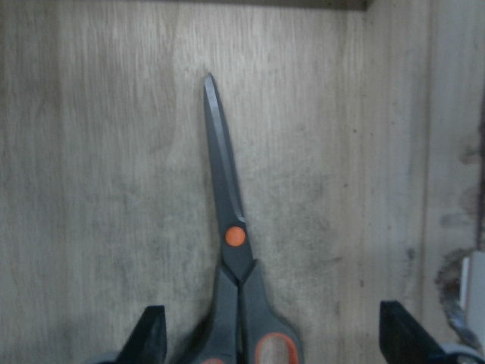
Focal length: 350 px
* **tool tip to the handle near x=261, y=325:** 3.1 cm
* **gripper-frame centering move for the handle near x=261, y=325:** left: 0.3 cm; down: 2.0 cm
